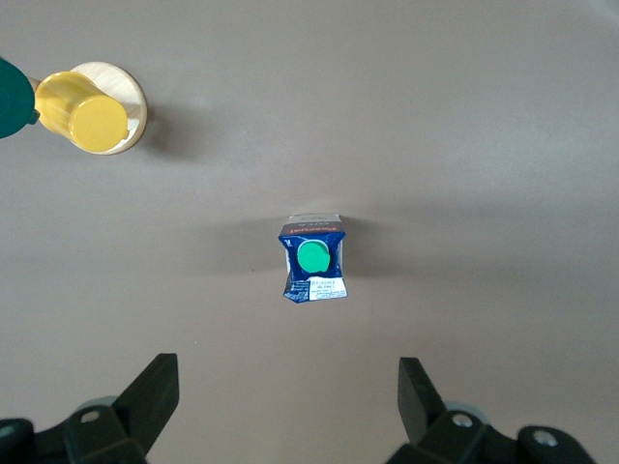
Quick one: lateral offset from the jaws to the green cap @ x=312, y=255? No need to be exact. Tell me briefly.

Just about 1 cm to the right.

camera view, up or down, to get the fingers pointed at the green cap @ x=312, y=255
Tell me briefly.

Up, in the image.

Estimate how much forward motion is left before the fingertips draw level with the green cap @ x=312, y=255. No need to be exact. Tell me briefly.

I'd say 22 cm.

